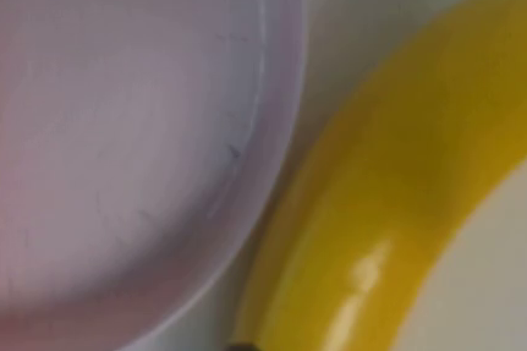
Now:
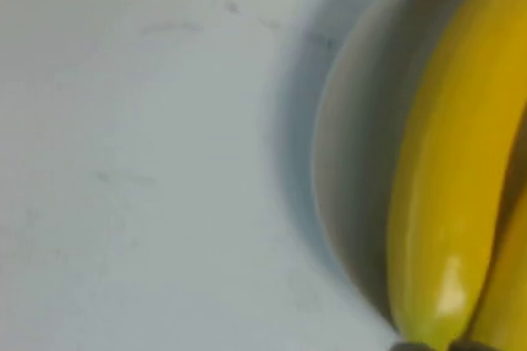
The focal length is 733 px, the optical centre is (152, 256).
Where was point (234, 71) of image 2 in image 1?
out of view
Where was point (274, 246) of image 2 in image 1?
out of view
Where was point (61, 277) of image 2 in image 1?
out of view
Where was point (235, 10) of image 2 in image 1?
out of view
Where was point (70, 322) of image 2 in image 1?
out of view
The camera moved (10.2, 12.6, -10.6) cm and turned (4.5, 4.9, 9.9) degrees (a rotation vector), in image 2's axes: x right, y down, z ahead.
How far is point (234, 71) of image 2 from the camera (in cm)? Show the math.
In image 1: out of view, so can't triangulate
Depth ≈ 29.7 cm
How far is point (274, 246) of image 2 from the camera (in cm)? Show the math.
In image 1: out of view, so can't triangulate
Depth ≈ 30.4 cm
